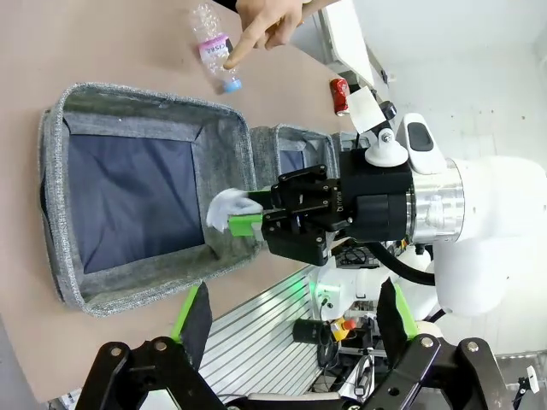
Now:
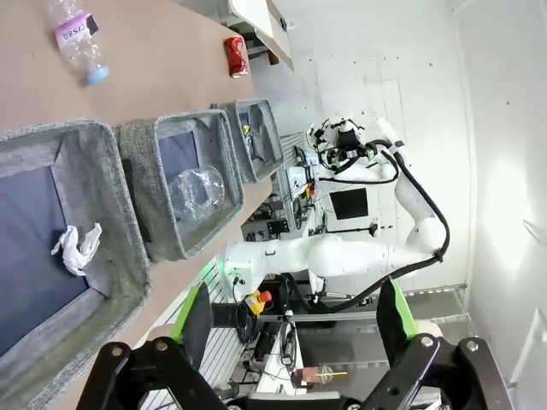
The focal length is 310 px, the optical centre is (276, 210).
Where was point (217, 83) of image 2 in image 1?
[324, 116]
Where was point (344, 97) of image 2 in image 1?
[442, 152]
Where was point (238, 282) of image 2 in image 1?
[326, 304]
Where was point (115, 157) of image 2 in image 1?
[247, 141]
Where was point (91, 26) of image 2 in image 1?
[229, 46]
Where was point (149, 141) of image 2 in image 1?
[271, 140]
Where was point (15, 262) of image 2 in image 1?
[150, 202]
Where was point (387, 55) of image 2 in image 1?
[482, 109]
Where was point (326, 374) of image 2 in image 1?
out of view
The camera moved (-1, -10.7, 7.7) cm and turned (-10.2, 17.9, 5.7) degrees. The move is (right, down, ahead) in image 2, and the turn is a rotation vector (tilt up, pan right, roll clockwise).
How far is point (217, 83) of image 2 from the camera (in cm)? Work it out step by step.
In image 1: (324, 116)
Lens distortion: too large to triangulate
Depth ≈ 78.4 cm
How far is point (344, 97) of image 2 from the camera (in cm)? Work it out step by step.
In image 1: (442, 152)
Lens distortion: too large to triangulate
Depth ≈ 326.2 cm
